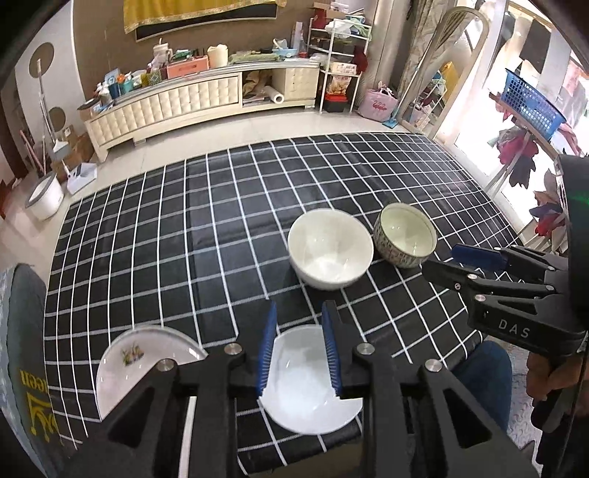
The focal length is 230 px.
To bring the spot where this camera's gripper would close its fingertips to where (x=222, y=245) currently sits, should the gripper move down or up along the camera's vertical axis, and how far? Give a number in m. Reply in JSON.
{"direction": "up", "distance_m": 0.036}

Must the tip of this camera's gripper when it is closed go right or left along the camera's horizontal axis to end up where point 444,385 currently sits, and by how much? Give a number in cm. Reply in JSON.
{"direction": "right", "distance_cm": 4.9}

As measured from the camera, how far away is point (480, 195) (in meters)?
0.48

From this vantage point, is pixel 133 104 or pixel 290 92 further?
pixel 290 92

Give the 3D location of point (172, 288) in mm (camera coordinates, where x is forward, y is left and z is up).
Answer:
(271, 171, -57)

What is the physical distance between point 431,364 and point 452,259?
36.1 centimetres

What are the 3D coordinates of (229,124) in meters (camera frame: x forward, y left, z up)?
(1.310, 0.462, 0.822)

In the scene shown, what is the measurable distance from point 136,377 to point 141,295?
11.9 centimetres

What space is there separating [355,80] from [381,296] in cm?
174.6

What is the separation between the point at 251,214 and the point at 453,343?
0.38 meters

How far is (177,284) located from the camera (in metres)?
0.28

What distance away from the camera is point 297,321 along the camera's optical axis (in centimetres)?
26.7

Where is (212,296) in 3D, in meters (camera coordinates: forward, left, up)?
(0.273, 0.111, -0.064)

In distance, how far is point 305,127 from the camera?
4.427 ft

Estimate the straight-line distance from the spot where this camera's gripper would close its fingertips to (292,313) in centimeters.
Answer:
15.0

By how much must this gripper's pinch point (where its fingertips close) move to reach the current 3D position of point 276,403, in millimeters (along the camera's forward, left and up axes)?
(62, 22, -129)

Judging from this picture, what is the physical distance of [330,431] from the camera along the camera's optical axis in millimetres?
190

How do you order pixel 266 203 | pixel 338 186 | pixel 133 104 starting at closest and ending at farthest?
pixel 266 203
pixel 338 186
pixel 133 104

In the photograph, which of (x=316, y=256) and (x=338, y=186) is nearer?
(x=316, y=256)

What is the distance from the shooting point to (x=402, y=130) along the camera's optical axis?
1.56 metres

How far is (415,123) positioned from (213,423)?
2343 mm

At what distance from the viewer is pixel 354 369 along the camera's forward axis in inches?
2.76

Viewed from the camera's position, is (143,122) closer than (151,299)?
No

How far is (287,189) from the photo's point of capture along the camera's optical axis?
1.289ft

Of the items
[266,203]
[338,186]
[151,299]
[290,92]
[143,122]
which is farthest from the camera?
[290,92]

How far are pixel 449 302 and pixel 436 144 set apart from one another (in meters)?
0.58

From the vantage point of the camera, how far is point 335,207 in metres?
0.38
